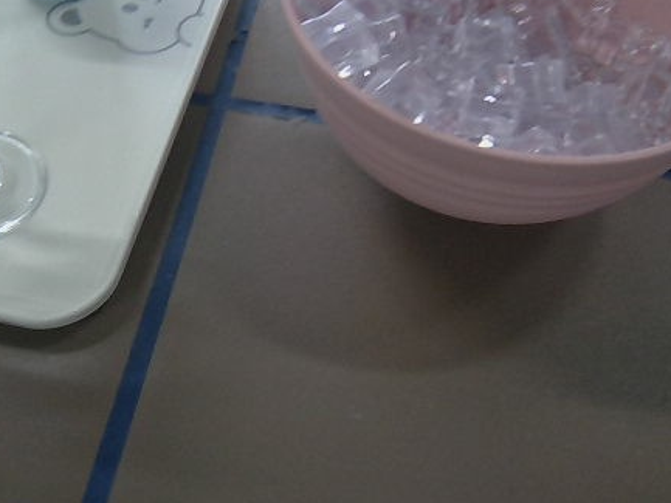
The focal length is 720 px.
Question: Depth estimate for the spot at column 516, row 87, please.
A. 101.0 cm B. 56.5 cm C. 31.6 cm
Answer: C

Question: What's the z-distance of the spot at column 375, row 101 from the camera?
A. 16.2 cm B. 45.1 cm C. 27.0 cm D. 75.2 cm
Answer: C

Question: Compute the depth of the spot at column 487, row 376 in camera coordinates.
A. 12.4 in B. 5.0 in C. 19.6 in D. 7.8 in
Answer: A

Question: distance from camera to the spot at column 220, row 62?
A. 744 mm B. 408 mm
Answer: B

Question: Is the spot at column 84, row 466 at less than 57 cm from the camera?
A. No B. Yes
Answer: B

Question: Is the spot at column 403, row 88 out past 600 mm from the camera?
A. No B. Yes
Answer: A

